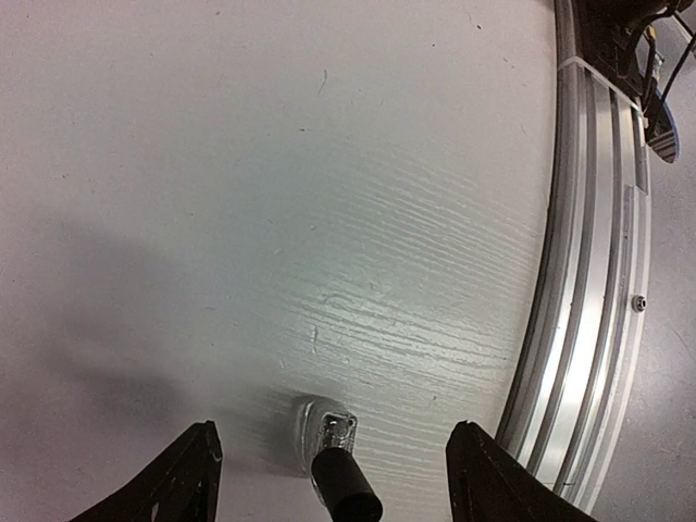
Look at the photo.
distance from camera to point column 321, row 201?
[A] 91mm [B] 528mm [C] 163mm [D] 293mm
[C]
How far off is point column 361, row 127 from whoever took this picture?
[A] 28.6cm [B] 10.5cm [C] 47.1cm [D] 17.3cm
[D]
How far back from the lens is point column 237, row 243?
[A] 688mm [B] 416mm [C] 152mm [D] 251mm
[C]
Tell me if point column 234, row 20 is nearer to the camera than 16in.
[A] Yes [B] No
[A]
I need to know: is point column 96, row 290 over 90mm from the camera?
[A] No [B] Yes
[B]
